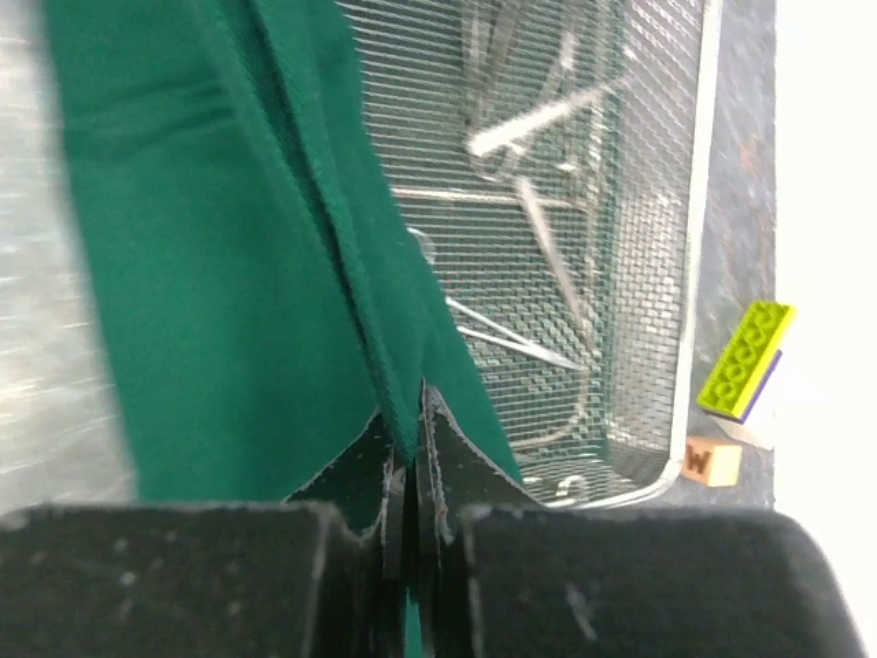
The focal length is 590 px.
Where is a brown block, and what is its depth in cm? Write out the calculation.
Position in the image: (710, 466)
Edges: (707, 485), (716, 438)
Apparent size = √((716 - 707)² + (485 - 438)²) = 48 px
Real size ≈ 3.5 cm
Depth = focal length · real size / apparent size = 590 · 3.5 / 48 = 43.0 cm
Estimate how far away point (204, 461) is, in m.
0.279
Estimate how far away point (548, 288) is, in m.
0.373
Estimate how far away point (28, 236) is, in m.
0.251
